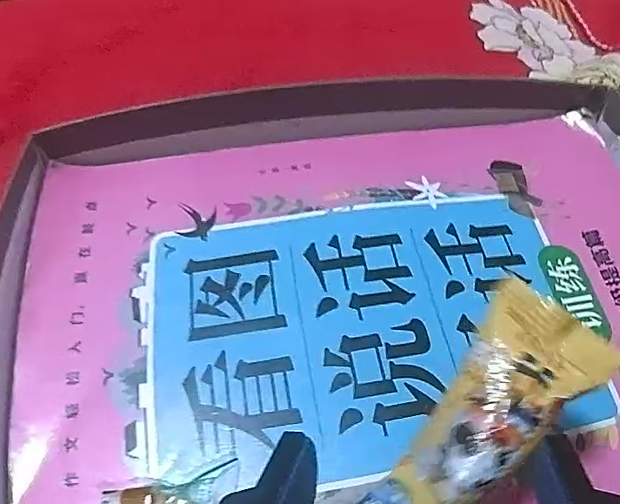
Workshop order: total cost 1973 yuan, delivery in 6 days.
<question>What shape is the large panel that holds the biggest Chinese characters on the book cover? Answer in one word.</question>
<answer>Rectangle</answer>
<question>Tell me: the point at (345, 50) or the yellow snack packet at (485, 425), which is nearer the camera?</question>
<answer>The yellow snack packet at (485, 425)</answer>
<question>What depth does the camera see the point at (303, 484) at? No need to be exact. Spell it out.</question>
<answer>Eleven centimetres</answer>
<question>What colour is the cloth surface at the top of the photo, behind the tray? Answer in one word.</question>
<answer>Red</answer>
<question>Which of the point at (214, 30) and the point at (154, 144) is at the front, depth-wise?</question>
<answer>The point at (154, 144)</answer>
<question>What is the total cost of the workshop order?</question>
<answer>The total cost of the workshop order is 1973 yuan.</answer>
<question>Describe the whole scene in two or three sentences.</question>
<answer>A pink book with a blue panel of large Chinese characters lies in a dark-rimmed tray on a red surface. A shiny yellow wrapped packet is near the dark gripper fingers at the lower right, in front of the book. Part of another shiny wrapper shows at the bottom edge, and a pale flower decoration is at the top right.</answer>
